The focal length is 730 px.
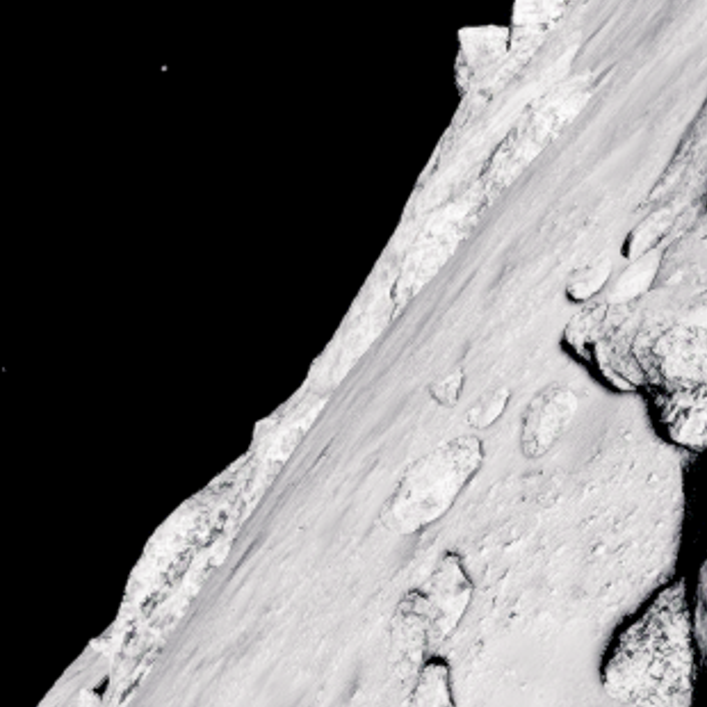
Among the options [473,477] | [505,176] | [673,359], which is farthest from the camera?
[505,176]

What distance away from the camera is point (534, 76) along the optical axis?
677 inches

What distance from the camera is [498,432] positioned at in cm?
748

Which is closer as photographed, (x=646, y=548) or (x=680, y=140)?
(x=646, y=548)

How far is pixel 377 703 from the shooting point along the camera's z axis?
628cm

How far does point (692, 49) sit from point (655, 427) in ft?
21.2

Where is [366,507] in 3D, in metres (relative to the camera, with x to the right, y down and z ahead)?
(0.11, 1.79, 8.99)

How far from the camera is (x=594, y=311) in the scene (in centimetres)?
669

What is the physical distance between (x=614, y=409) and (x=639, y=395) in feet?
0.78

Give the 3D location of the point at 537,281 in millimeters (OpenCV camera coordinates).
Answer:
(2183, -915, 9000)

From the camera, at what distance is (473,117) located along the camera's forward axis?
816 inches

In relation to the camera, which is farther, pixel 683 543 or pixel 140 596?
pixel 140 596

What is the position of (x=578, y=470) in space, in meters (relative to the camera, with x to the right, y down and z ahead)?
(1.77, 0.90, 6.15)

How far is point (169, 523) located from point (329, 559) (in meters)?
11.5

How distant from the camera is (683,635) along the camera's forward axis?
14.2 ft

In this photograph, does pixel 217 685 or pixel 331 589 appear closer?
pixel 331 589

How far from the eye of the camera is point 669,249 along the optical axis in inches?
251

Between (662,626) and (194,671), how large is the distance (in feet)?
26.5

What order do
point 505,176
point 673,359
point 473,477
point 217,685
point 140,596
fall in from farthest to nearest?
point 140,596 → point 505,176 → point 217,685 → point 473,477 → point 673,359

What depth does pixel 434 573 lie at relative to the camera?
6.46 meters

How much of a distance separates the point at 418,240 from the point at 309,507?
6.37 m

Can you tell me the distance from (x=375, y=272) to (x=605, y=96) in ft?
24.5

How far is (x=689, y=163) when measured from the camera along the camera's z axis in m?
7.52
